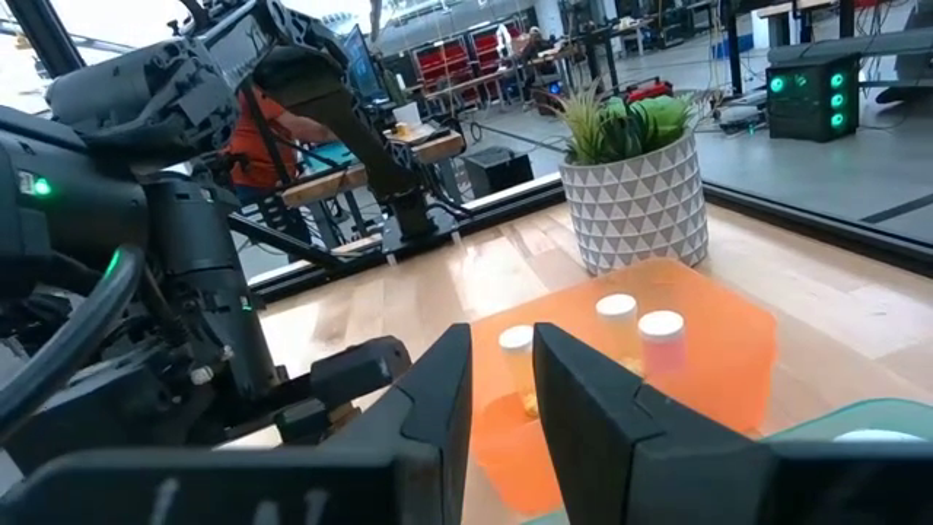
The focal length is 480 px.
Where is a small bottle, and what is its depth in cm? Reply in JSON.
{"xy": [662, 333], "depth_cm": 28.6}
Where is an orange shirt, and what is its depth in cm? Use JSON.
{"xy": [260, 177], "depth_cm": 197.8}
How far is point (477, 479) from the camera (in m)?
0.311
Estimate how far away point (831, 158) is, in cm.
273.2
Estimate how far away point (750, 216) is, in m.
0.525
